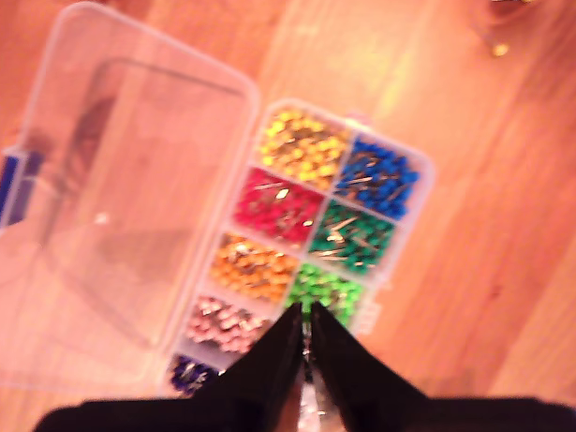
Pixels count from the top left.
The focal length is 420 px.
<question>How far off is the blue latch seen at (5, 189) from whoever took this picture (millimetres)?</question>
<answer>Roughly 130mm from the viewpoint.</answer>
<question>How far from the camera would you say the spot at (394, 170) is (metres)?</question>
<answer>That's 0.158m.</answer>
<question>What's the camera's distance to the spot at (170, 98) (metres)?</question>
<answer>0.165m.</answer>
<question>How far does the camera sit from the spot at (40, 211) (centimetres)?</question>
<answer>That's 17.2cm.</answer>
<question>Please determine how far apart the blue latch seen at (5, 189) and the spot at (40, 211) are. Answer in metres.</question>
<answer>roughly 0.044m</answer>
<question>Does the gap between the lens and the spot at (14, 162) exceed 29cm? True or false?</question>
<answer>False.</answer>
